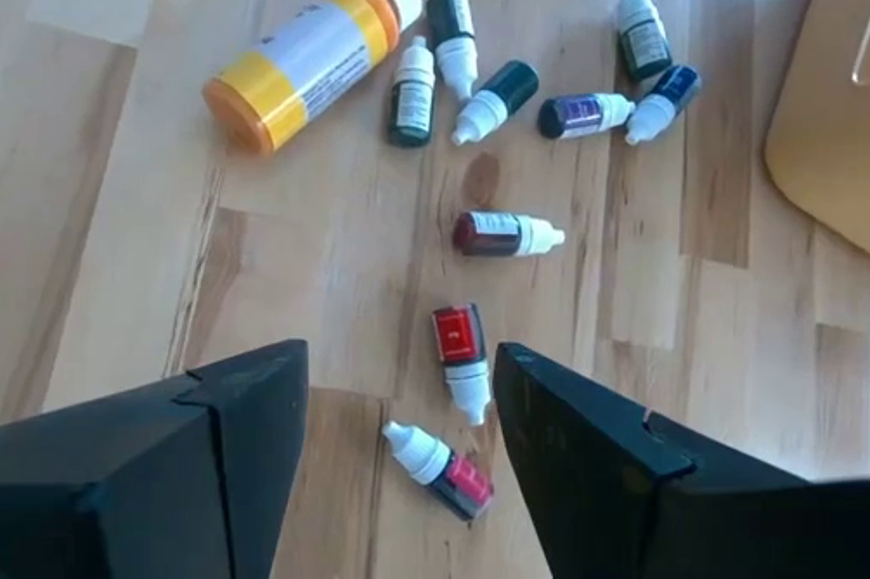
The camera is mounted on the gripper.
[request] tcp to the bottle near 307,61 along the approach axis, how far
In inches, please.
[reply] 5.0 in.
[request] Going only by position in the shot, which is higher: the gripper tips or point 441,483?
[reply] The gripper tips.
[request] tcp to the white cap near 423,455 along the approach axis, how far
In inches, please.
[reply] 3.2 in.
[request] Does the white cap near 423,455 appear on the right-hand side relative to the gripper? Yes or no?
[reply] Yes.
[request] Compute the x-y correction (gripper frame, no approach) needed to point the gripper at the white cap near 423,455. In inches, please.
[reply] Right 0.6 in, down 3.4 in.
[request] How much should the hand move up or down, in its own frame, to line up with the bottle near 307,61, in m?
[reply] Up 0.055 m.
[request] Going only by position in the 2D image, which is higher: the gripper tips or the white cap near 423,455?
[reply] The gripper tips.
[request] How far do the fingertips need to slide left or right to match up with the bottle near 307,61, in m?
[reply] Left 0.028 m.
